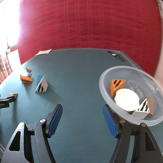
**Is point 39,91 set back farther from the camera than the red curtain @ 88,25?**
No.

**How far off is point 128,103 from whoever took this picture? Reply in plain English.**
From the lens, point 128,103 is about 13.9 cm away.

**Point 110,64 or point 77,116: which one is farther away from the camera? Reply in plain English.**
Of point 110,64 and point 77,116, the camera is farther from point 110,64.

**Give the depth of point 69,143 relative to the camera. Reply in plain English.**
Point 69,143 appears at a camera distance of 10.2 cm.

**What's the distance to point 99,35 from the camera position? Reply in plain English.**
Measured from the camera, point 99,35 is 53.5 cm away.

